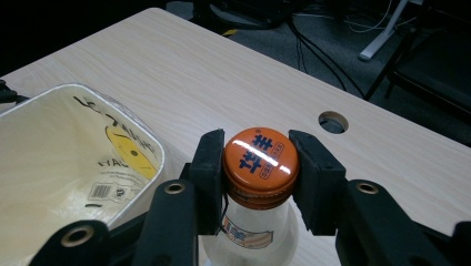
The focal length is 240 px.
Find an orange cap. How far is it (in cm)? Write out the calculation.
Pixel: (260, 153)
Edge pixels: (261, 128), (261, 208)
Apparent size = 208 - 128 = 80 px
Physical size ~ 3.0 cm
Depth = focal length * physical size / apparent size = 240 * 3.0 / 80 = 9.0 cm
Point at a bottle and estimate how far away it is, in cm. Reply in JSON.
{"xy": [256, 241], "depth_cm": 9.9}
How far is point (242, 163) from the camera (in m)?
0.08
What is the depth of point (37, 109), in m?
0.23
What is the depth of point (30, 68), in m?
0.48
